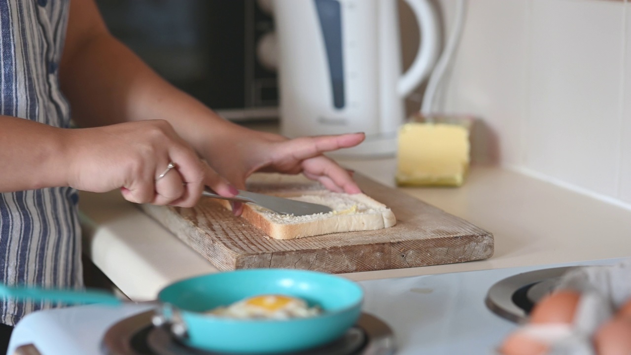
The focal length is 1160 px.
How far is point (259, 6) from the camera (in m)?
1.417
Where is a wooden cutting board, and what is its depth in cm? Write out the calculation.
Location: (331, 249)
Edge pixels: (141, 206), (492, 239)
Span in the image = sqrt((492 - 141)**2 + (239 - 206)**2) = 353 px
Real span ~ 27.1 cm
Distance = focal length * real span / span in the image = 1160 * 27.1 / 353 = 89.1 cm
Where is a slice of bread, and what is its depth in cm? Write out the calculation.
Location: (317, 223)
Edge pixels: (223, 201), (395, 218)
Span in the image = sqrt((395 - 223)**2 + (218 - 201)**2) = 173 px
Real span ~ 13.8 cm
Distance = focal length * real span / span in the image = 1160 * 13.8 / 173 = 92.5 cm
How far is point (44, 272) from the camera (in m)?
0.993
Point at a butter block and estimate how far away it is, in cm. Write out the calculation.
Location: (432, 154)
Edge pixels: (397, 159), (469, 148)
Span in the image = sqrt((469 - 397)**2 + (159 - 148)**2) = 73 px
Real span ~ 7.4 cm
Distance = focal length * real span / span in the image = 1160 * 7.4 / 73 = 117.6 cm
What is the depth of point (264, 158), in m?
1.043
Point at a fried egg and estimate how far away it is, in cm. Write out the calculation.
Location: (267, 308)
Edge pixels: (209, 312), (317, 307)
Span in the image = sqrt((317 - 209)**2 + (312 - 307)**2) = 108 px
Real span ~ 6.4 cm
Distance = focal length * real span / span in the image = 1160 * 6.4 / 108 = 68.7 cm
